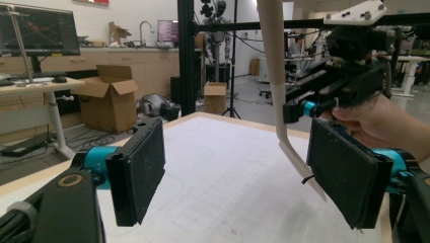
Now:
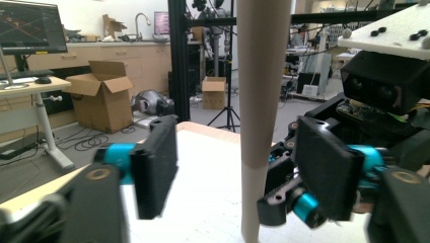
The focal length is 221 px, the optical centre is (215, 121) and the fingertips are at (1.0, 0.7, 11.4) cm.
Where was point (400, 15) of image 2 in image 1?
[359, 5]
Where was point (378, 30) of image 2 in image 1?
[346, 14]
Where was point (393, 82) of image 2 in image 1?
[354, 40]
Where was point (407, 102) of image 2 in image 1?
[361, 51]
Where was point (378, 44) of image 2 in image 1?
[345, 19]
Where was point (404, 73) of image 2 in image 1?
[358, 35]
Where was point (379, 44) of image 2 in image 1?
[345, 19]
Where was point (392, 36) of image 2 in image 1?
[352, 16]
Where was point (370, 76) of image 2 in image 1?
[342, 38]
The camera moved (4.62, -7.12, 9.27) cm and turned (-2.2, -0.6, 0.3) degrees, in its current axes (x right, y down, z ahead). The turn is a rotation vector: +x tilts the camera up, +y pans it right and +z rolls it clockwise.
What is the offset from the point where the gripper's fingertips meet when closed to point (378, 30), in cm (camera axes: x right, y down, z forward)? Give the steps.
In image 1: (346, 14)
Lens distortion: small, but the parallax is too slight for a reliable depth
Depth by eye ~ 13.6 cm
Right of the camera ~ 10.2 cm
Down from the camera ~ -5.7 cm
From the fingertips = (right, down, depth) - fingertips = (10.2, -5.7, 13.6) - (1.0, 0.7, 11.4) = (9.2, -6.4, 2.2) cm
Between the fingers? no
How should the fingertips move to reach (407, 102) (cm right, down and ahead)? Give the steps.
In image 1: (361, 51)
Lens distortion: small
Corrected for the turn = (361, 51) rotated by (2.2, 0.6, -0.3) degrees = (366, 40)
Parallax in y = 40 - 102 = -62 px
Pixels from centre = 40 - 121 = -81 px
Depth = (focal length * move down - pixels from centre * move ahead) / parallax = (221 * (-7.12) - (-81) * 9.27) / (-62) = (-1573.52 - (-750.87)) / (-62) = -822.65 / (-62) = 13.3 cm
Right of the camera = (x - centre x) * depth / focal length = (407 - 215) * 13.3 / 221 = 11.6 cm
Down from the camera = (y - centre y) * depth / focal length = (102 - 121) * 13.3 / 221 = -1.1 cm
From the fingertips = (right, down, depth) - fingertips = (11.6, -1.1, 13.3) - (1.0, 0.7, 11.4) = (10.6, -1.8, 1.9) cm
Between the fingers? no
